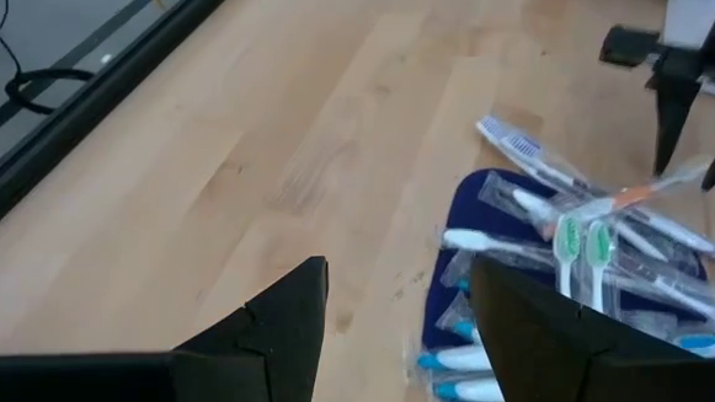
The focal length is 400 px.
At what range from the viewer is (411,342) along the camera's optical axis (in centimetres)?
25.4

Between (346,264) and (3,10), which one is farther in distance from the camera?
(3,10)

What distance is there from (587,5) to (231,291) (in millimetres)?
499

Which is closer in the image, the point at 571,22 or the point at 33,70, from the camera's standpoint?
the point at 571,22

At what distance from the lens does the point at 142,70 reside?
351 millimetres

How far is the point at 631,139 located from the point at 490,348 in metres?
0.354

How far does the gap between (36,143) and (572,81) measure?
469 millimetres

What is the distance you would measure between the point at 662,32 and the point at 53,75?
1.803m

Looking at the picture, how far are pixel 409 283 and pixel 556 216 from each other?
4.84 inches

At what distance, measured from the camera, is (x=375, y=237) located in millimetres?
290

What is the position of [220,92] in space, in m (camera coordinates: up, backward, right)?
(0.096, -0.352, -0.121)

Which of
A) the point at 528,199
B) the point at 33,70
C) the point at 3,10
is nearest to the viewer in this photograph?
the point at 528,199

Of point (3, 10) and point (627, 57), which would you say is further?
point (3, 10)

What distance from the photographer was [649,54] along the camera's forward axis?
284 millimetres

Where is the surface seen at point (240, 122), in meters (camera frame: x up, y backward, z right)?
(0.067, -0.337, -0.099)

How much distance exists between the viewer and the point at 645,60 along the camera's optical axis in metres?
0.290

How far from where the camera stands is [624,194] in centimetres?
32.3

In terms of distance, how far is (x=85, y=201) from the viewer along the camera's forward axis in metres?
0.289

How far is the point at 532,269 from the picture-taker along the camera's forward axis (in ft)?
0.899

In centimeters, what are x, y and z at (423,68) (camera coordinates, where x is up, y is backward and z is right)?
(13.0, -38.7, 6.5)

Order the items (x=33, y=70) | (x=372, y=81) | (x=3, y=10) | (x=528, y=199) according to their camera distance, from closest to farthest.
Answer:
(x=528, y=199)
(x=372, y=81)
(x=33, y=70)
(x=3, y=10)

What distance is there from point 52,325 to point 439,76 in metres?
0.359

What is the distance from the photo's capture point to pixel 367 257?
0.282 metres
